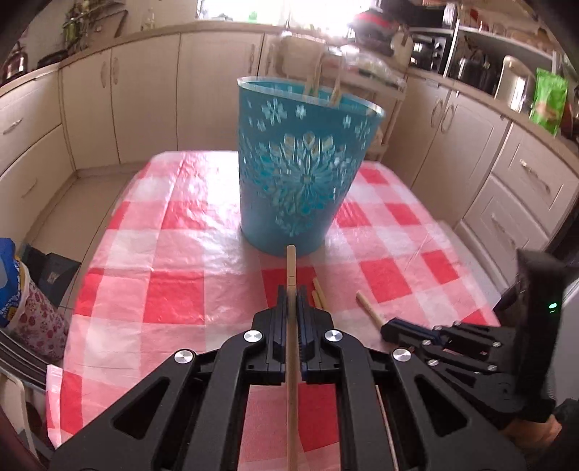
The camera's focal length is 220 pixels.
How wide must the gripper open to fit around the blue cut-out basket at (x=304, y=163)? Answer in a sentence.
The real width of the blue cut-out basket at (x=304, y=163) is roughly 4.1 in.

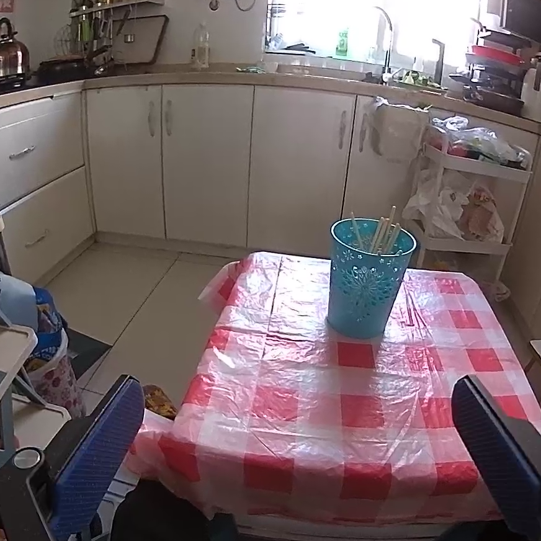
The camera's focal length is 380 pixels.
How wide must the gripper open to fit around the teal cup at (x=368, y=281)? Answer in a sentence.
The real width of the teal cup at (x=368, y=281) is roughly 4.4 in.

